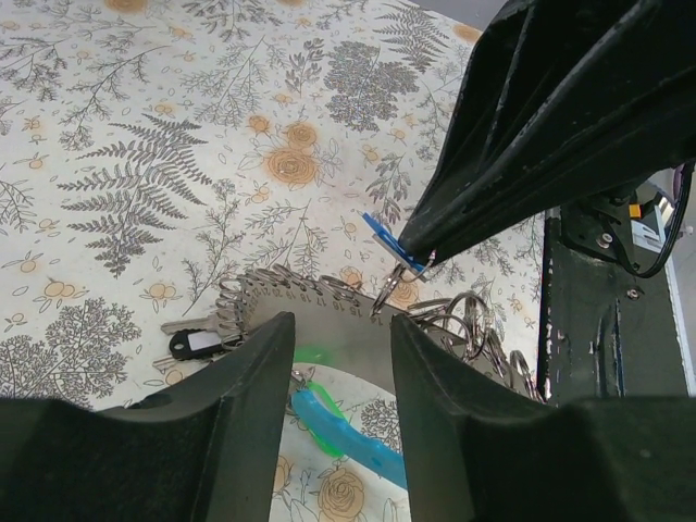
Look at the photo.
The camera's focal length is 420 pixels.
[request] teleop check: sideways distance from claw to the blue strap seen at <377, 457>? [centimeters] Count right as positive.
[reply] 1.9
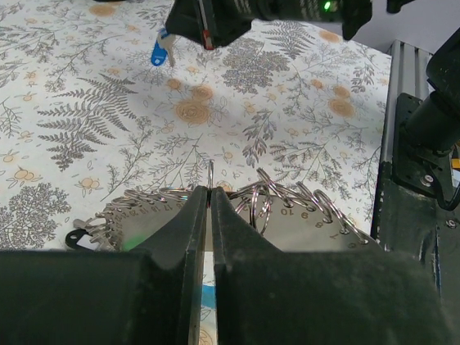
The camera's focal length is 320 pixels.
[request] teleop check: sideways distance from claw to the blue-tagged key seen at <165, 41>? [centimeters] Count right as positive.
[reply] -5.4
